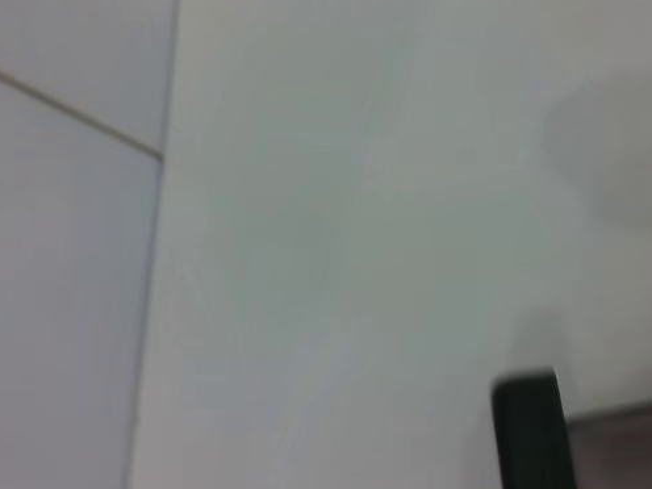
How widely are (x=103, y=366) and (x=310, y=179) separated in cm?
13.3

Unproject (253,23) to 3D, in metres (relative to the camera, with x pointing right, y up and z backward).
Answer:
(-0.040, 0.121, -0.436)

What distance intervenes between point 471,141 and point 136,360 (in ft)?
0.65

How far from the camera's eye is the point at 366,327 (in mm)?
327

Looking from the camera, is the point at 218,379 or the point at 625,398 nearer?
the point at 625,398

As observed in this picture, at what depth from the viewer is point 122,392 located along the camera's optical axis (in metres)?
0.39

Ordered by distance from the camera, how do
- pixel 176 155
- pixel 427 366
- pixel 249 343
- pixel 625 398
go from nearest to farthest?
pixel 625 398 → pixel 427 366 → pixel 249 343 → pixel 176 155

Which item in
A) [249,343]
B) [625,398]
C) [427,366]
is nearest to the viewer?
[625,398]

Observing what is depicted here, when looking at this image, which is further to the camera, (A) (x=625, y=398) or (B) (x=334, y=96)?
(B) (x=334, y=96)

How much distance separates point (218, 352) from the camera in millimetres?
378

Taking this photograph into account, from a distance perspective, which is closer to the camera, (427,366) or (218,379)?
(427,366)

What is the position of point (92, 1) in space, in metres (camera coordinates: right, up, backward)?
(-0.120, 0.126, -0.418)

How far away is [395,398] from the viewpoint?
1.012ft

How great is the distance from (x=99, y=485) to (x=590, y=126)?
0.27 metres

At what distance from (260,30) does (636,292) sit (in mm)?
253

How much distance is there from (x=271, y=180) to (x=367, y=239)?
0.239 ft

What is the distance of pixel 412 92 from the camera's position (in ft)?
1.14

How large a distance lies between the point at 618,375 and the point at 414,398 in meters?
0.08

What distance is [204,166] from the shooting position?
426mm

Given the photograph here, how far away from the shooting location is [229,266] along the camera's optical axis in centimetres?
39.1

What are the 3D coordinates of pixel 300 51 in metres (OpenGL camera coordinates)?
(-0.013, 0.098, -0.404)

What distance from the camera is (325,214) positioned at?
0.36m

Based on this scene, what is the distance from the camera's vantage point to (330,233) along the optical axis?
0.35 metres
